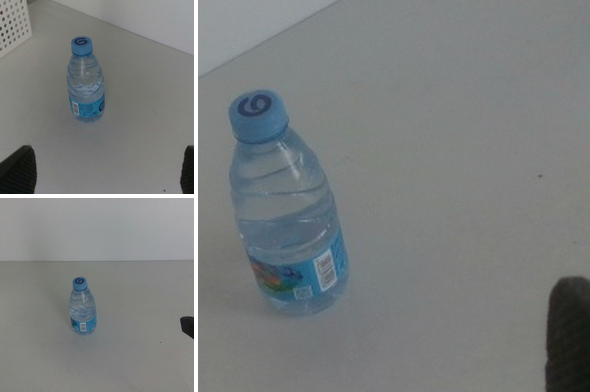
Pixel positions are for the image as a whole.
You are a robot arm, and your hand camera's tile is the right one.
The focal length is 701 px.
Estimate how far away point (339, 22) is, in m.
0.784
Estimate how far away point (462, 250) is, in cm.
49.6
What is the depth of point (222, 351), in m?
0.467
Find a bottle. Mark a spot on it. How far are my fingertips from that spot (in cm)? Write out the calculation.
Where the fingertips would meet: at (342, 341), depth ≈ 11.9 cm
Bottle: at (287, 214), depth ≈ 41.3 cm
Ahead = object depth − fingertip depth = 41.3 − 11.9 = 29.4 cm
Right of the fingertips ≈ -2.3 cm
Down from the fingertips ≈ 0.2 cm
Straight-line distance = √(ahead² + right² + down²) = √(29.4² + (-2.3)² + 0.2²) = 29.5 cm
